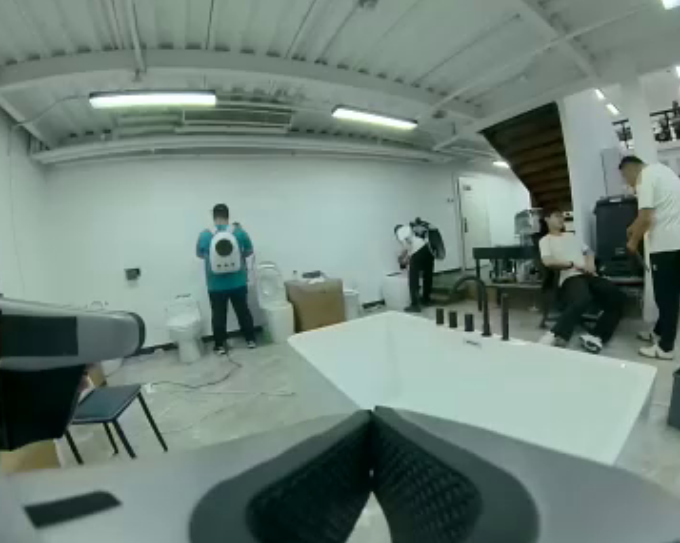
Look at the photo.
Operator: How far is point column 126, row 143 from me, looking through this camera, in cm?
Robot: about 286.2 cm
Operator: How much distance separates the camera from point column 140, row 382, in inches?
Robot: about 99.9 in
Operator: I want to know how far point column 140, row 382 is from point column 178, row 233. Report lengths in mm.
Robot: about 1895 mm
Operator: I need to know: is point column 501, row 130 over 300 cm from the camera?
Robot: yes
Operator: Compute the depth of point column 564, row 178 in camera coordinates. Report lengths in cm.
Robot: about 389.9 cm
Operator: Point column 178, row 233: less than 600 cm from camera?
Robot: yes
